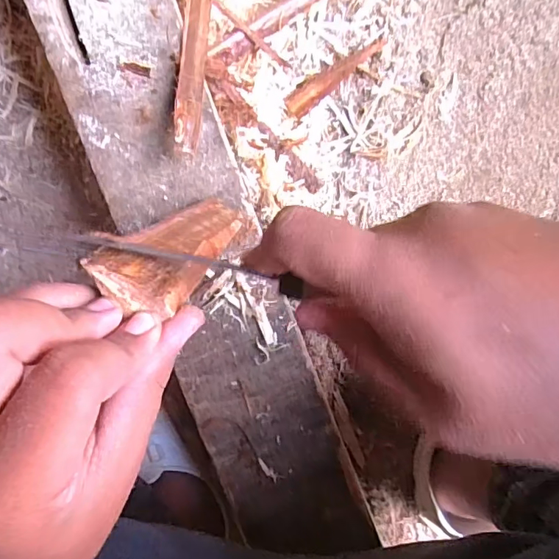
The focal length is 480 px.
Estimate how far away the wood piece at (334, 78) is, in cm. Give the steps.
Edge pixels: (289, 117), (381, 38)
Real span ≈ 12.4 cm
Apparent span = sqrt((381 - 289)^2 + (117 - 38)^2) = 121 px
Distance = focal length * real span / apparent span = 480 * 12.4 / 121 = 49.2 cm
